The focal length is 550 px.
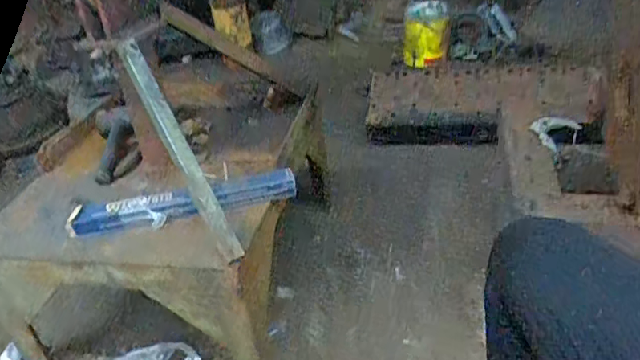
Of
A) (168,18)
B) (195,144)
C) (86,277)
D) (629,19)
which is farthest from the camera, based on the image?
(195,144)

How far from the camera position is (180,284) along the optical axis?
0.84 meters

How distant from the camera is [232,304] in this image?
84.8 cm

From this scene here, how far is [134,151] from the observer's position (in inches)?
42.22

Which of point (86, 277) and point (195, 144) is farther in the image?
point (195, 144)

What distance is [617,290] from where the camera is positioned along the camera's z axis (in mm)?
762

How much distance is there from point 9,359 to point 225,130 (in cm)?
61.7

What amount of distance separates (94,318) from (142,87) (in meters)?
0.50

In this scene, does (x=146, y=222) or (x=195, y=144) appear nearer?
(x=146, y=222)

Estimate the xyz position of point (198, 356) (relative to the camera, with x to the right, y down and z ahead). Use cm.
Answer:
(-22.4, 32.5, 101.6)

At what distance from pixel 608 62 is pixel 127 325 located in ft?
3.12

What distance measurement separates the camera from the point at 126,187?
3.513 ft

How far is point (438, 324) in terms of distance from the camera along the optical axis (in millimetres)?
1211

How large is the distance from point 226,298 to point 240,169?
0.28 m

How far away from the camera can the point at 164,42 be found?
1.11 meters

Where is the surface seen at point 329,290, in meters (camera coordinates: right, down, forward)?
(0.020, 0.241, 1.204)

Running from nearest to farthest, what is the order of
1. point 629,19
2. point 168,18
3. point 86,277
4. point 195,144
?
1. point 629,19
2. point 86,277
3. point 168,18
4. point 195,144

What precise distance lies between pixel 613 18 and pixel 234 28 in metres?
1.82

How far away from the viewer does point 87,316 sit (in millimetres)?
1092

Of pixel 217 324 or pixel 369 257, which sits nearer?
pixel 217 324

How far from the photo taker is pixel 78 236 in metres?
0.90

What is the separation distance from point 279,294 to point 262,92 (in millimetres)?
474

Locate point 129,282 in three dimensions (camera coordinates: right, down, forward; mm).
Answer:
(-293, 157, 846)
